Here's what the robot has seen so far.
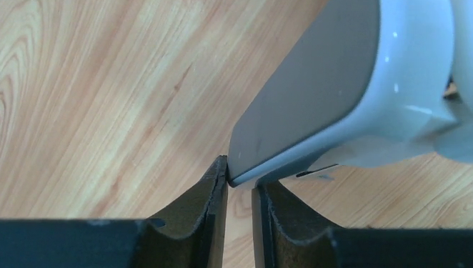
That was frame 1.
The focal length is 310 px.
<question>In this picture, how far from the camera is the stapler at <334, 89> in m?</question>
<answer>0.053 m.</answer>
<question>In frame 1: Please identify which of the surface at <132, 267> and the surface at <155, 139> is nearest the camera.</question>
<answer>The surface at <132, 267>.</answer>
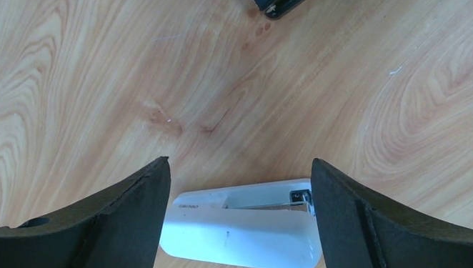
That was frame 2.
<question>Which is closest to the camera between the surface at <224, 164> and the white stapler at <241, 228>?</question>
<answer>The white stapler at <241, 228>.</answer>
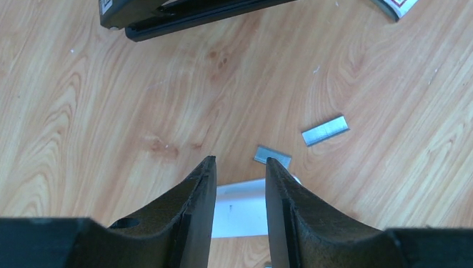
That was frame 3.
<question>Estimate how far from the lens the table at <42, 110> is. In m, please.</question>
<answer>0.285 m.</answer>
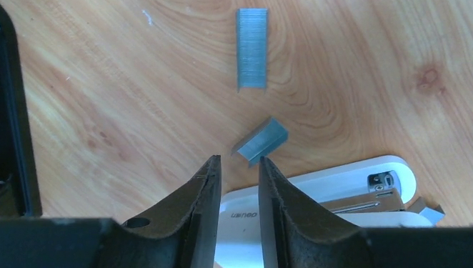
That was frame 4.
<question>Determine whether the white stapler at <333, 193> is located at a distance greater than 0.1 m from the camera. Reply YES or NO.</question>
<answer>YES.</answer>
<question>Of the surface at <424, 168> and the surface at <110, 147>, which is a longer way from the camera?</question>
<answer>The surface at <110, 147>.</answer>
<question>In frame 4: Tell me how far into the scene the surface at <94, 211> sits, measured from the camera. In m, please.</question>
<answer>0.213 m.</answer>
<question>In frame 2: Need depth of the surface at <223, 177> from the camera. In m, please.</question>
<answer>0.213 m.</answer>
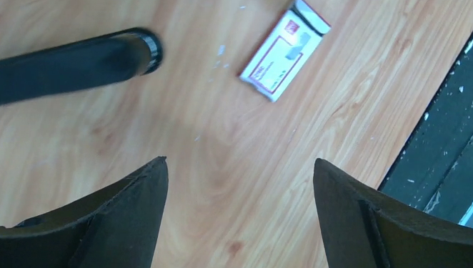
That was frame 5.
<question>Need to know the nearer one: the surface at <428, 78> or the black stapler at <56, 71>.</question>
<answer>The black stapler at <56, 71>.</answer>
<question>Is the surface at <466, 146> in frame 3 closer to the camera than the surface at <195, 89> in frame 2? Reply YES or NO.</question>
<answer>NO.</answer>
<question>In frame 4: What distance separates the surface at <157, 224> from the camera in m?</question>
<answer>0.071 m.</answer>
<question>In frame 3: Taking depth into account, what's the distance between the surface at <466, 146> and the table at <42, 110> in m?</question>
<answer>0.363 m.</answer>
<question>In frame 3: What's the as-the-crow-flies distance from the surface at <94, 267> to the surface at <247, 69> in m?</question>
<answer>0.229 m.</answer>
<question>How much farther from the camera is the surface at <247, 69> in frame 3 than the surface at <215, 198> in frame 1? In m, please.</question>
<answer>0.159 m.</answer>
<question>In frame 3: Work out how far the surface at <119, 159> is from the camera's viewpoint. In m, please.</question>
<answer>0.279 m.</answer>
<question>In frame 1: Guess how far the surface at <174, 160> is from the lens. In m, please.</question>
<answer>0.211 m.</answer>
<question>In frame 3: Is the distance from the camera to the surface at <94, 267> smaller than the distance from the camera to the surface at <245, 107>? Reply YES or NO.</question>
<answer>YES.</answer>
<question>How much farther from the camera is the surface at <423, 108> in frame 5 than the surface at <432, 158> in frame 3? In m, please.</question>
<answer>0.066 m.</answer>
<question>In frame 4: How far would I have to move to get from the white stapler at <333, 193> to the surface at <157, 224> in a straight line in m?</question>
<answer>0.111 m.</answer>
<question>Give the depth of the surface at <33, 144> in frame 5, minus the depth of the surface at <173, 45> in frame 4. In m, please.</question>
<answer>0.116 m.</answer>
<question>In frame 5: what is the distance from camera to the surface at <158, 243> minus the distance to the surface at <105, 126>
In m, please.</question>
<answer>0.043 m.</answer>
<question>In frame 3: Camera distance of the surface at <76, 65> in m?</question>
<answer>0.274 m.</answer>
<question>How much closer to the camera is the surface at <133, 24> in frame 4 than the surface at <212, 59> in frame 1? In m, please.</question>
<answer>0.049 m.</answer>
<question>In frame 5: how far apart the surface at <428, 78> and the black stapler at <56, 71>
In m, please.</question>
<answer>0.316 m.</answer>
